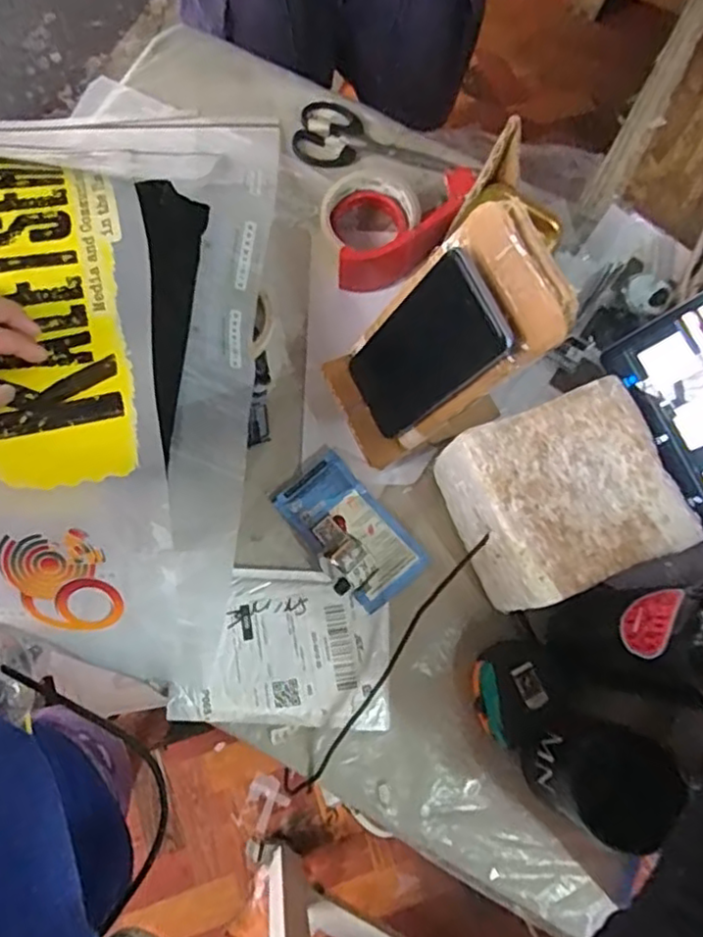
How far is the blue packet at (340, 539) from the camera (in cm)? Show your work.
Opposite edges: (299, 471), (405, 588)
Actual size across the view ≈ 14.3 cm
Size in the image = √((405 − 299)² + (588 − 471)²) = 158 px
Focal length ≈ 650 px
Depth = focal length × actual size ÷ size in the image = 650 × 14.3 ÷ 158 = 58.8 cm
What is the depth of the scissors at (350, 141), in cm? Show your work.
Opposite edges: (296, 156), (458, 162)
Actual size across the view ≈ 16.8 cm
Size in the image = √((458 − 296)² + (162 − 156)²) = 162 px
Depth = focal length × actual size ÷ size in the image = 650 × 16.8 ÷ 162 = 67.4 cm
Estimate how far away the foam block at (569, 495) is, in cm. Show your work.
Opposite edges: (457, 534), (657, 451)
Actual size across the view ≈ 17.7 cm
Size in the image = √((657 − 457)² + (534 − 451)²) = 217 px
Depth = focal length × actual size ÷ size in the image = 650 × 17.7 ÷ 217 = 53.0 cm
